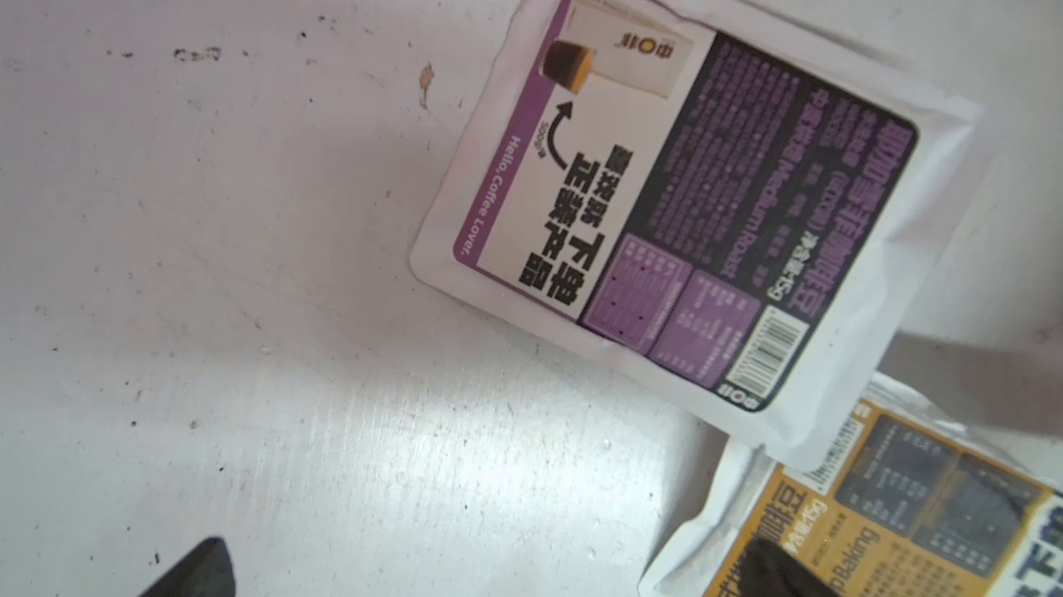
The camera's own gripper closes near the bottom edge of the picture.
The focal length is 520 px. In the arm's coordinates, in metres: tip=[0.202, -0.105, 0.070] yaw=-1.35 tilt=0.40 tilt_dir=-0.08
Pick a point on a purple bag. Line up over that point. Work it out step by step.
Purple bag: at (687, 194)
Going straight down, the gripper lands at: (455, 436)
Gap right in the image: about 0.064 m
Gap up in the image: about 0.067 m
Image right, in the arm's axes = (cos(yaw), sin(yaw)) = (cos(-1.35), sin(-1.35)) = (0.219, -0.976)
Image up, in the arm's axes = (-sin(yaw), cos(yaw)) = (0.976, 0.219)
Move = gap right * image right + gap up * image up = 0.064 * (0.219, -0.976) + 0.067 * (0.976, 0.219) = (0.079, -0.048) m
Goal = tip + move = (0.202, -0.105) + (0.079, -0.048) = (0.281, -0.153) m
Distance to move = sqrt(0.079^2 + (-0.048)^2) = 0.092 m
Lined up before moving (within 0.02 m)? 0.092 >= 0.02, so no
